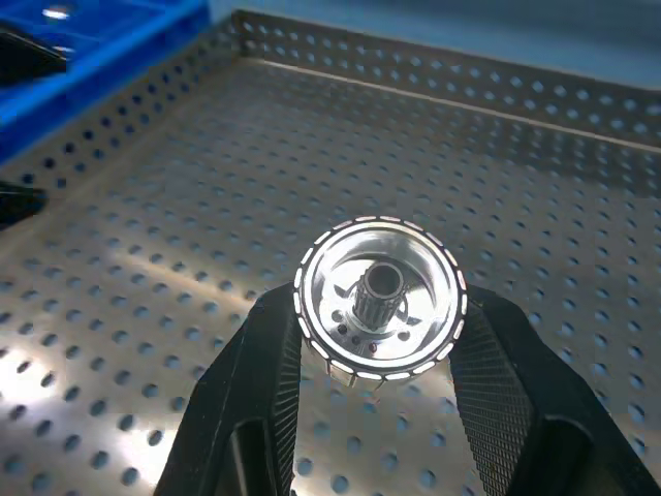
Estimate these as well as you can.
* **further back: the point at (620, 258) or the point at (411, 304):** point at (620, 258)
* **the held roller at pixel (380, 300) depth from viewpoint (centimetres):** 8.1
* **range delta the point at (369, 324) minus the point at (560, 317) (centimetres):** -14.2
